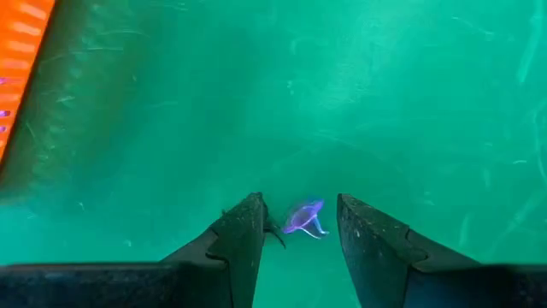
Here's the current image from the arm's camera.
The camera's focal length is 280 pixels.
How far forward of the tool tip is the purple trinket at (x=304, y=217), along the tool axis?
Roughly 2.2cm ahead of the tips.
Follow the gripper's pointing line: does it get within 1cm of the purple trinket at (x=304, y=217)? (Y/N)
N
